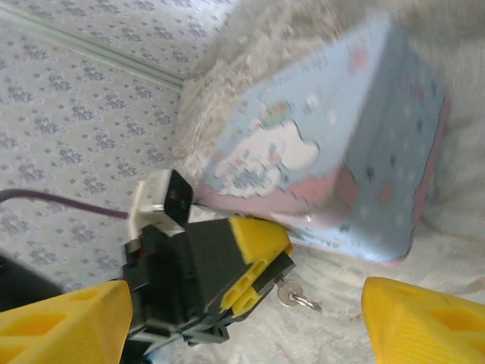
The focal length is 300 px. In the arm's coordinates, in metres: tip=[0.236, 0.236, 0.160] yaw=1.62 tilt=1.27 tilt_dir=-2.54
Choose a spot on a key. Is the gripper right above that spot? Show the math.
Key: at (290, 291)
Spot straight below the gripper: (482, 310)
Error right in the image ≈ -0.076 m
Error up in the image ≈ 0.017 m
Image right, in the arm's axes = (cos(yaw), sin(yaw)) = (cos(1.62), sin(1.62)) = (-0.049, 0.999)
Image up, in the arm's axes = (-sin(yaw), cos(yaw)) = (-0.999, -0.049)
Move = error right * image right + error up * image up = -0.076 * (-0.049, 0.999) + 0.017 * (-0.999, -0.049) = (-0.013, -0.077) m
Goal = tip + move = (0.236, 0.236) + (-0.013, -0.077) = (0.223, 0.159) m
Distance to move = sqrt((-0.013)^2 + (-0.077)^2) = 0.078 m
Lined up (within 0.02 m)? 0.078 >= 0.02, so no
